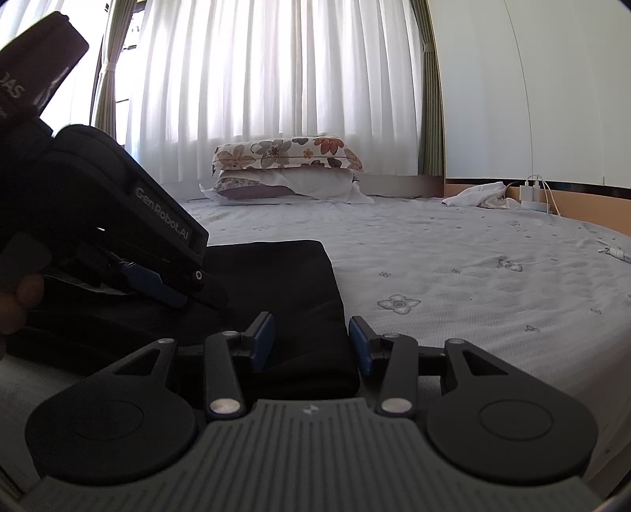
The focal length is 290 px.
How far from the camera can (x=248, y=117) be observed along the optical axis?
5.552 feet

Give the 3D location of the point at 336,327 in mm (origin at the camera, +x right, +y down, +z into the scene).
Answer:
(12, 39, 144)

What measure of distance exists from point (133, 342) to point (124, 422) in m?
0.093

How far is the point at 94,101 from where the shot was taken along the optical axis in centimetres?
143.1

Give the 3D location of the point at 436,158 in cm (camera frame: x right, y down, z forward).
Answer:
(80.6, -60.3, 173.2)

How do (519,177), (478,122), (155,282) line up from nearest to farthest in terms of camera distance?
(155,282) → (519,177) → (478,122)

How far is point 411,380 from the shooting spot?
0.217ft

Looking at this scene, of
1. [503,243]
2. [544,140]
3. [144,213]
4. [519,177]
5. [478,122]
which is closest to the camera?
[144,213]

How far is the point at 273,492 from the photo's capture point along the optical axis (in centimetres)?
3.4

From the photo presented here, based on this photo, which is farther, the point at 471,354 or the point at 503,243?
the point at 503,243

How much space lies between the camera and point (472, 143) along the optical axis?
1338 mm

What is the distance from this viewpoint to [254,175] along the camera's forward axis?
4.339 ft

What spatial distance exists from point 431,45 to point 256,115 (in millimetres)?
1331

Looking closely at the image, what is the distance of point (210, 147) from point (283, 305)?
1.810 m

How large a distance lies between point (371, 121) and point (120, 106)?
5.792ft

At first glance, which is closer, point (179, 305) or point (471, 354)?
point (471, 354)

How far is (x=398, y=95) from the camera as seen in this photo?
1741 mm

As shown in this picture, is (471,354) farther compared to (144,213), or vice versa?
(144,213)

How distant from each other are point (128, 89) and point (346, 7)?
65.40 inches

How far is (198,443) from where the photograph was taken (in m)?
0.043

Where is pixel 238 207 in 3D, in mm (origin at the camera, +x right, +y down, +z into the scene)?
(-305, -176, 1170)

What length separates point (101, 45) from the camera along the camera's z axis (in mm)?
1349

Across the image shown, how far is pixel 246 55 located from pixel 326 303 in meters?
1.979
